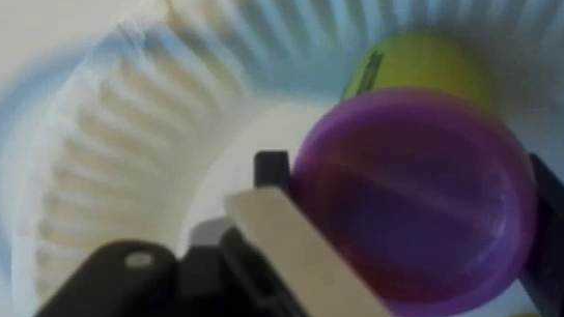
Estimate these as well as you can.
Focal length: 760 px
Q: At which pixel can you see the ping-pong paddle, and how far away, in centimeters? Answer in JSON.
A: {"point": null, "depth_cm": null}
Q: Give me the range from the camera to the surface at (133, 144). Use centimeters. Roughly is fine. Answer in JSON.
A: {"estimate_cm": 20}
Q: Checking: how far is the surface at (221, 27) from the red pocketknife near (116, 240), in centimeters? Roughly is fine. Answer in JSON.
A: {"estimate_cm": null}
